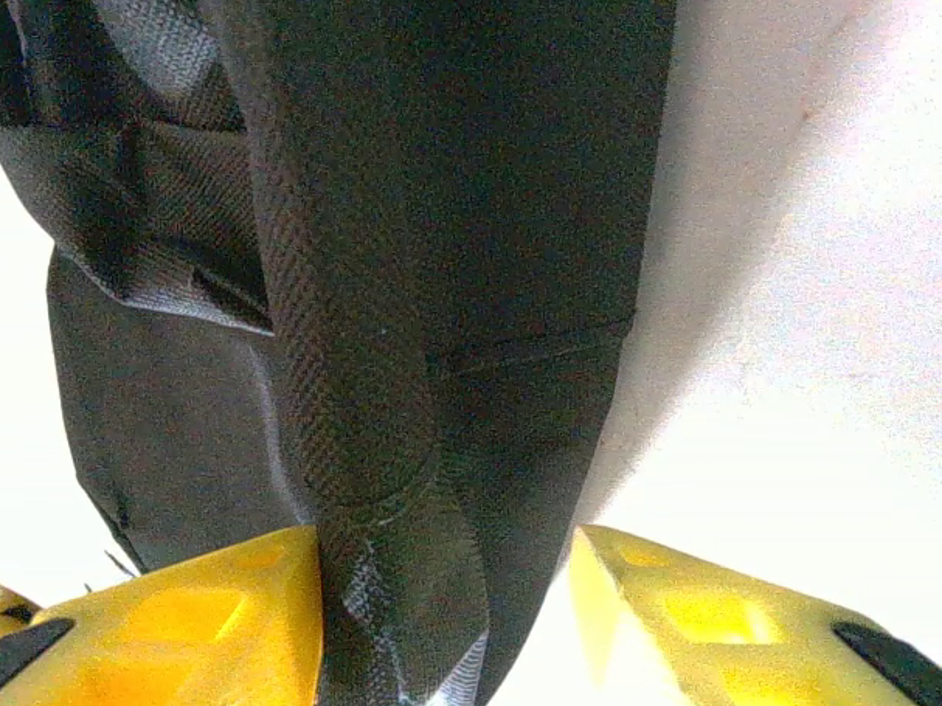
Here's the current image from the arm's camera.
Question: Based on this wrist cam shot, is the black bag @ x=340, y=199 left of where the TCP is now? True or false?
Answer: True.

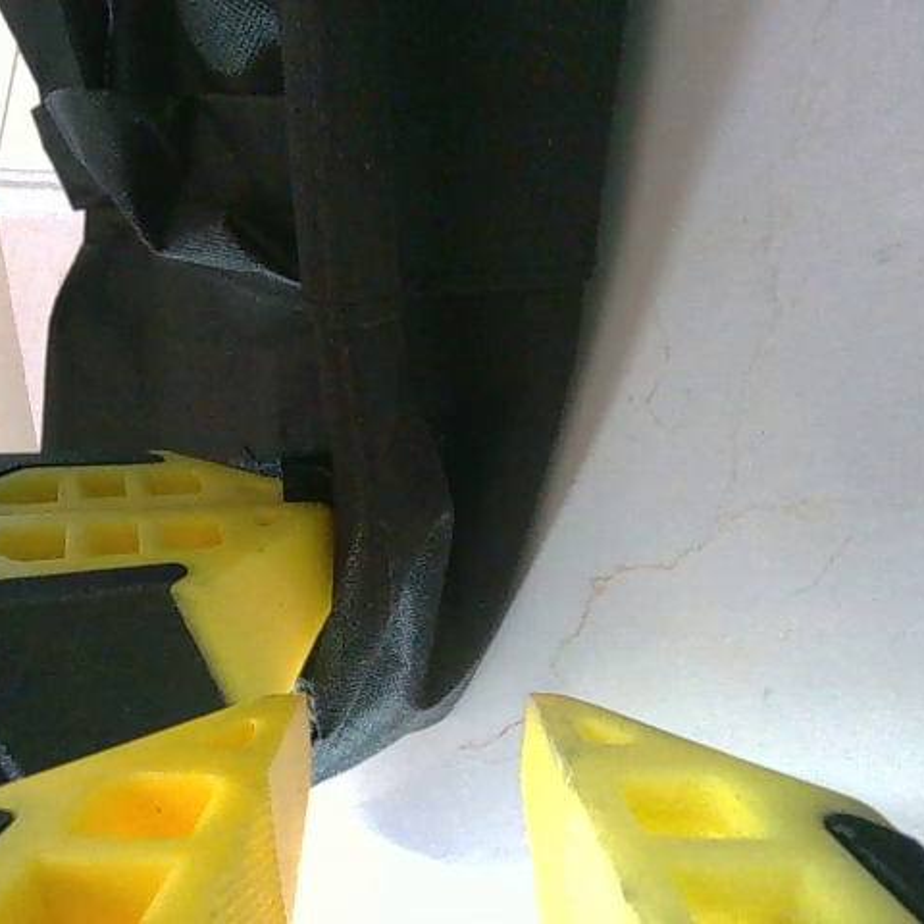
Question: Based on this wrist cam shot, is the black bag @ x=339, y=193 left of where the TCP is now? True or false?
Answer: True.

